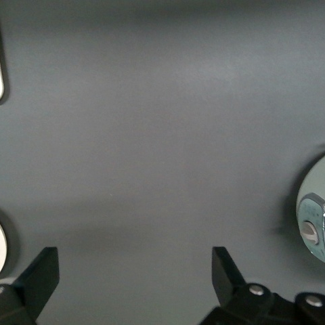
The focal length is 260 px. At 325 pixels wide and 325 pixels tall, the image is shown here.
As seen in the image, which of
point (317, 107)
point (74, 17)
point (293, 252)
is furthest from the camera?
point (293, 252)

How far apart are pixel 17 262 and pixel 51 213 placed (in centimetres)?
14.1

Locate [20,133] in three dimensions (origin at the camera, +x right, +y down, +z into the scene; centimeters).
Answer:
(-28.6, -5.8, 51.1)

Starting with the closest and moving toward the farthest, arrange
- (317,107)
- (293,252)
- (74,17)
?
(74,17) → (317,107) → (293,252)

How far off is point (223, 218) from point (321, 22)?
407mm

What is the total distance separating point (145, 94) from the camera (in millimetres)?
504

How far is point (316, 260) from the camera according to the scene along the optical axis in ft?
1.85

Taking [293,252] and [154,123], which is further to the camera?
[293,252]

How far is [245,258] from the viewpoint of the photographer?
560 mm

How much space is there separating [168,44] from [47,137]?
0.30 meters

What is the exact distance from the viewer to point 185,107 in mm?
509

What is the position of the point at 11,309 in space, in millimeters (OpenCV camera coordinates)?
(-55, 54, 92)

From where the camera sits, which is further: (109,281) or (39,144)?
(109,281)

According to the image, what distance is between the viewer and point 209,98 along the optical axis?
1.664 ft

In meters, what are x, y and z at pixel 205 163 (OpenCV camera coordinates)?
(0.085, 0.002, 0.527)

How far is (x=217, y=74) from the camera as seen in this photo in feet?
1.64

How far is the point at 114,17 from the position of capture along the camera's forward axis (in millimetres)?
481

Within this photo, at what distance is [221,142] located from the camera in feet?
1.71

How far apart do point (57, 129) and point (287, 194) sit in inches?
18.92

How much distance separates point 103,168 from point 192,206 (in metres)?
0.20

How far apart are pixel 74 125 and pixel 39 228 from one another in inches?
9.17

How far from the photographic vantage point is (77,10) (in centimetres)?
47.8
